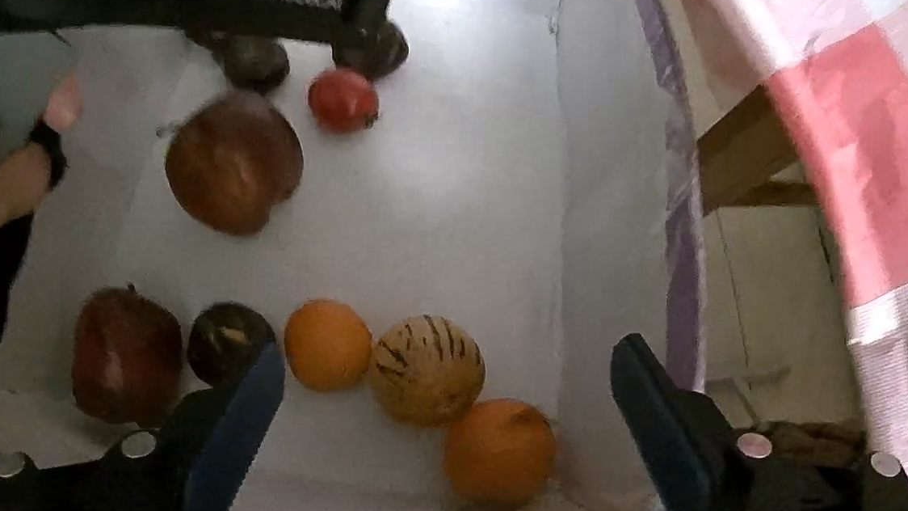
Which way would a fan aimed from the tomato at [340, 95] at the large orange at [502, 449] push the air, right or left as seen by the camera?
=> Right.
Is the large orange at [502, 449] the wrong answer to 'which is more to the right in this image, the large orange at [502, 449] or the tomato at [340, 95]?'
=> No.
